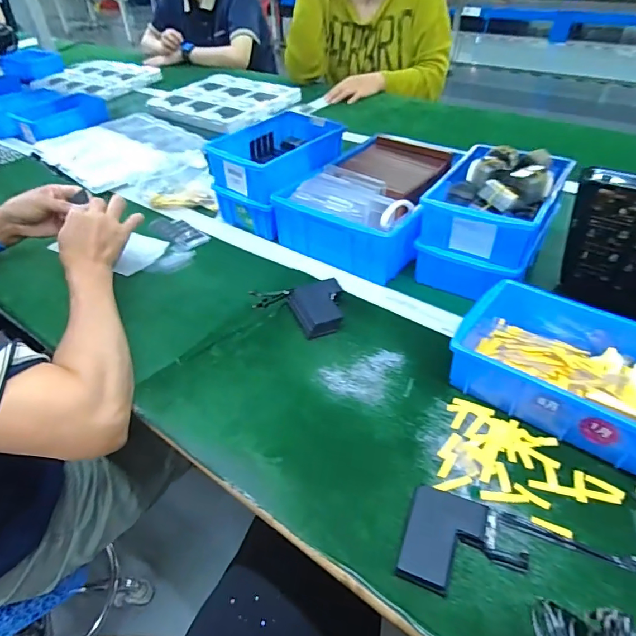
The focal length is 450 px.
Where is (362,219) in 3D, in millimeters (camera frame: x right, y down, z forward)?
(60, -136, 643)

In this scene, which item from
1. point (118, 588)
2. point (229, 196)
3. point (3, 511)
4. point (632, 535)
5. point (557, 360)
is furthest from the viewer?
point (118, 588)

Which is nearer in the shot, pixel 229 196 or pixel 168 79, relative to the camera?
pixel 229 196

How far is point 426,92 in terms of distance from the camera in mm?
1368

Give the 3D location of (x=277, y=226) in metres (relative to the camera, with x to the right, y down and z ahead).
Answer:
(-0.063, -0.135, 0.687)

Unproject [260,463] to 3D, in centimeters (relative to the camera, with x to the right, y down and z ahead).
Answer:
(-5.5, 14.0, 41.1)

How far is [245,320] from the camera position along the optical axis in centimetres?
57.3

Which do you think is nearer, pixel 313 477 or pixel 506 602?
pixel 506 602

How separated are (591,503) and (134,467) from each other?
585mm

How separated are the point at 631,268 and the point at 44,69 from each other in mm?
1860

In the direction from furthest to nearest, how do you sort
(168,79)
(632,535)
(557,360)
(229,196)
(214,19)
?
(214,19) > (168,79) > (229,196) > (557,360) > (632,535)

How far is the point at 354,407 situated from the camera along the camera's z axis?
46.0 cm

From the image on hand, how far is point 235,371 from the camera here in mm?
496

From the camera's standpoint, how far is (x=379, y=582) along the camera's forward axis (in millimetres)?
328

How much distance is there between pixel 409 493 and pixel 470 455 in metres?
0.076

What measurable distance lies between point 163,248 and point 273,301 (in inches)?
10.72

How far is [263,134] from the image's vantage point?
2.590 feet

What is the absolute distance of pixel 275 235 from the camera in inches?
27.73

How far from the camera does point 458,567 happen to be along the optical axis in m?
0.337

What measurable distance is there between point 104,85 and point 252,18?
61.7 centimetres

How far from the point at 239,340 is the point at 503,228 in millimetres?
331

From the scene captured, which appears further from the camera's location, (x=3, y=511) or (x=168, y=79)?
(x=168, y=79)

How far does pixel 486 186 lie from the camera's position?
0.553 m
